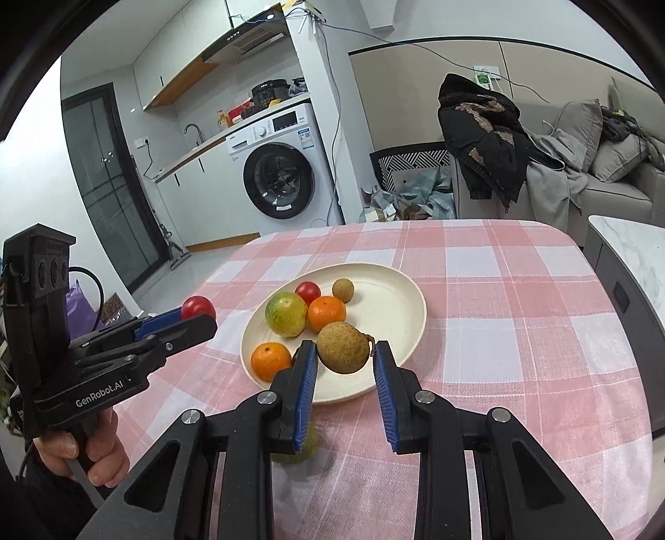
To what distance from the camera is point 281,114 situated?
3.622 ft

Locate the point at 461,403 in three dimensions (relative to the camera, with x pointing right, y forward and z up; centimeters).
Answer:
(9.2, 17.0, -9.1)

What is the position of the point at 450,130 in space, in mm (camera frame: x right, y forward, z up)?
(415, 802, 621)

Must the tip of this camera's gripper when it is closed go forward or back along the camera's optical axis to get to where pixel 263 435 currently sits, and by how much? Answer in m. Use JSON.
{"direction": "back", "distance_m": 0.065}

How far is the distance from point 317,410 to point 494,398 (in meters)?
0.15

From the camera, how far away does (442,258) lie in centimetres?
33.7

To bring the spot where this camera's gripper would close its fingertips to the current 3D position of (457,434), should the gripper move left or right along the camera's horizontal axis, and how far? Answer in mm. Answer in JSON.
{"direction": "right", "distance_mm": 31}

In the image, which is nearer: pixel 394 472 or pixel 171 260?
pixel 394 472

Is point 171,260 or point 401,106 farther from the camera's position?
point 171,260

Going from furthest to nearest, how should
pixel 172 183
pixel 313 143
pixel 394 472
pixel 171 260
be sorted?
pixel 171 260 → pixel 172 183 → pixel 313 143 → pixel 394 472

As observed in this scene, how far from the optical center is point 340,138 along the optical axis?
3.778 ft

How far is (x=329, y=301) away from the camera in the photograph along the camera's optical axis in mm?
263

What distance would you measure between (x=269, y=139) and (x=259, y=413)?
58.14 inches

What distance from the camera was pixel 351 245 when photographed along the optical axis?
0.43 m

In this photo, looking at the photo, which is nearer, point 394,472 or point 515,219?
point 394,472

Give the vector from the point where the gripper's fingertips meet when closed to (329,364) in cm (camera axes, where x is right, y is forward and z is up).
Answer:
(-0.8, -1.2, 0.0)

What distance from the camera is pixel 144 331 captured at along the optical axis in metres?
0.15

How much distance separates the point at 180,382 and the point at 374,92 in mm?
1837

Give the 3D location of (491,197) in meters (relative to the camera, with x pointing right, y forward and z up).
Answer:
(0.570, 0.830, 0.351)

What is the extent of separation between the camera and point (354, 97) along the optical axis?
1.27 metres

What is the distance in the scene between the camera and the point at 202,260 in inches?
79.51

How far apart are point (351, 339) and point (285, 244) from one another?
43.3 centimetres

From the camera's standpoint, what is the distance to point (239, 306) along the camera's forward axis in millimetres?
368

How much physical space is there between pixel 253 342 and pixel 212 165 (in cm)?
181.2

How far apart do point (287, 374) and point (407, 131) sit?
5.881 ft

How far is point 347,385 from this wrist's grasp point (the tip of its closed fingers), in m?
0.10

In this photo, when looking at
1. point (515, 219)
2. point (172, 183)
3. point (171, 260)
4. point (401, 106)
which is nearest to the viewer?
point (515, 219)
